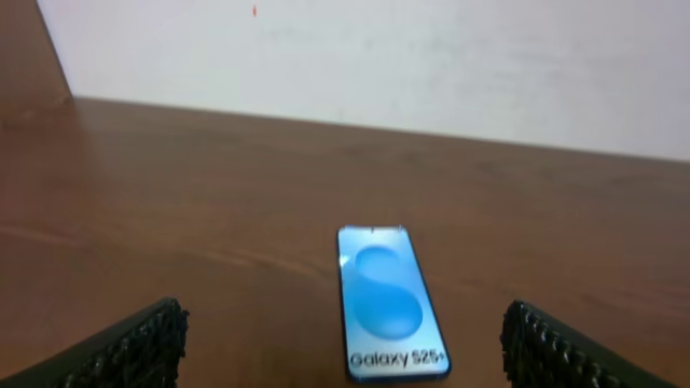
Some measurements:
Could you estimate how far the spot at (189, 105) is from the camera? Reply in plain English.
The camera is separated from the spot at (189, 105) by 62.7 centimeters.
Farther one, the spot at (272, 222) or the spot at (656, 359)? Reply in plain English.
Between the spot at (272, 222) and the spot at (656, 359), the one lying at greater depth is the spot at (272, 222).
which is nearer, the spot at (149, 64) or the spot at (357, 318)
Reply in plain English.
Of the spot at (149, 64) and the spot at (357, 318), the one in front from the camera's view is the spot at (357, 318).
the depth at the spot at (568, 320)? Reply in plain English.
The depth of the spot at (568, 320) is 29.8 centimeters.
